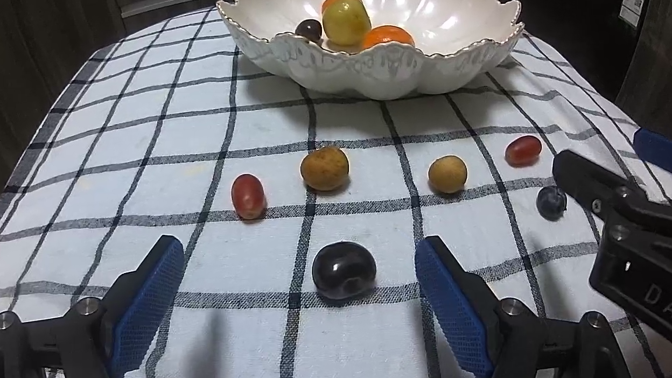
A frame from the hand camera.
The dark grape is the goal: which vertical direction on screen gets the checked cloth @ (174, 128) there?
down
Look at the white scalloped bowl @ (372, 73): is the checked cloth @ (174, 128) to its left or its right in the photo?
left
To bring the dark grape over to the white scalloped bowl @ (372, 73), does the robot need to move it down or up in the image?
up
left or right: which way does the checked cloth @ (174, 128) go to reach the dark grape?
right
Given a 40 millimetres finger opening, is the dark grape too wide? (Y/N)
N
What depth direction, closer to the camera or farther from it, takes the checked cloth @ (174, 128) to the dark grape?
closer
